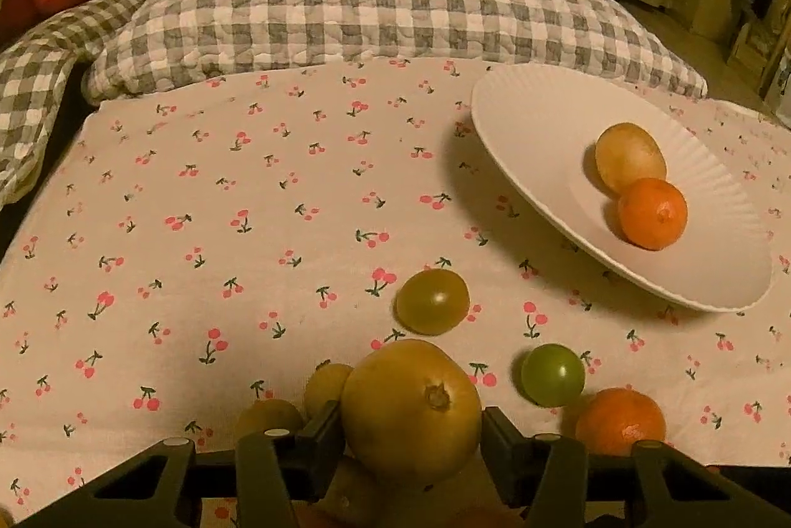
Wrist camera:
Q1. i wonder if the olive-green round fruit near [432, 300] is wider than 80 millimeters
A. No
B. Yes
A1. A.

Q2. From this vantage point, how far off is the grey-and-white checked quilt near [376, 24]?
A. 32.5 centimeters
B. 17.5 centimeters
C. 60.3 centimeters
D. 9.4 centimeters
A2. A.

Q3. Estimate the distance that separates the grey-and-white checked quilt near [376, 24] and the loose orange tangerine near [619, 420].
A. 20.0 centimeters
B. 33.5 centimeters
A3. B.

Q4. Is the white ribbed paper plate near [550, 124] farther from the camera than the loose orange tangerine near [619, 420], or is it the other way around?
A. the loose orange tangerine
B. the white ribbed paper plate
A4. B.

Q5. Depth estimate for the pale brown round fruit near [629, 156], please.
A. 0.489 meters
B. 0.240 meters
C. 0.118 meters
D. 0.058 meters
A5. B.

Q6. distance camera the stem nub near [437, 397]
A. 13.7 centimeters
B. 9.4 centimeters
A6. A.

